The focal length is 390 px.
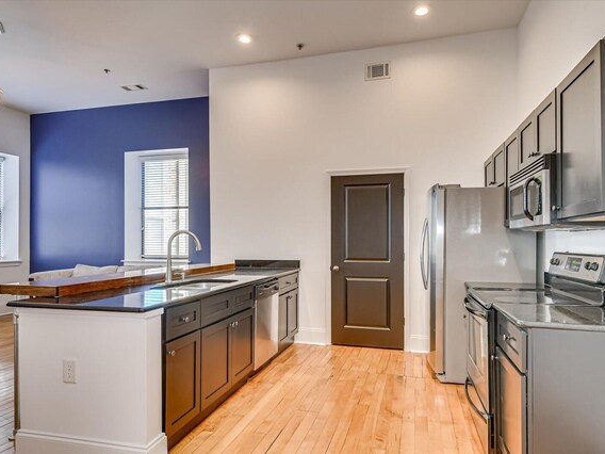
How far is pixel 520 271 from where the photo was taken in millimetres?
3274

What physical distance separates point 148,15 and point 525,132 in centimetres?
366

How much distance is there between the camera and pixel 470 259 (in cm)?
337

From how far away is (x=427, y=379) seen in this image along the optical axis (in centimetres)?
354

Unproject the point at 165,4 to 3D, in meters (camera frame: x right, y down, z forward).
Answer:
(-1.31, -2.13, 3.77)

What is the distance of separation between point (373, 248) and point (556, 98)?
2681 millimetres

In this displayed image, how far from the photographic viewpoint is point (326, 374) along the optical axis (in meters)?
3.70

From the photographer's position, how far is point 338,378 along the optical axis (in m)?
3.58

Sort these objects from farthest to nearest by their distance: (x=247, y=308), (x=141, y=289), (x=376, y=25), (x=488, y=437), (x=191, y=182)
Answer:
(x=191, y=182)
(x=376, y=25)
(x=247, y=308)
(x=141, y=289)
(x=488, y=437)

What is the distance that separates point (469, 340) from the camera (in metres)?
2.92

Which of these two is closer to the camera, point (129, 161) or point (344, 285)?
point (344, 285)

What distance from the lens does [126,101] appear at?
644 cm

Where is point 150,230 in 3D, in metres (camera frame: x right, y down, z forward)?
(-2.51, 0.06, 6.53)

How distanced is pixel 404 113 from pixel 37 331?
13.3ft

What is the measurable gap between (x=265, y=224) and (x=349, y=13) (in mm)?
2573

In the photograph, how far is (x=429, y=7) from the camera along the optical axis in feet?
12.5

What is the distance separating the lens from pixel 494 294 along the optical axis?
8.63 ft

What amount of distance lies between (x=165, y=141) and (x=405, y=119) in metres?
3.81

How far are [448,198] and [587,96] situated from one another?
1680 mm

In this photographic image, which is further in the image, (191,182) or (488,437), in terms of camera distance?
(191,182)

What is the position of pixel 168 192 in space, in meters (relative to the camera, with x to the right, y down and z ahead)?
(-2.18, -0.56, 6.43)

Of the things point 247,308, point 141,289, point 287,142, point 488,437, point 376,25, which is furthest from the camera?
point 287,142

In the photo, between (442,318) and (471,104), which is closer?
(442,318)
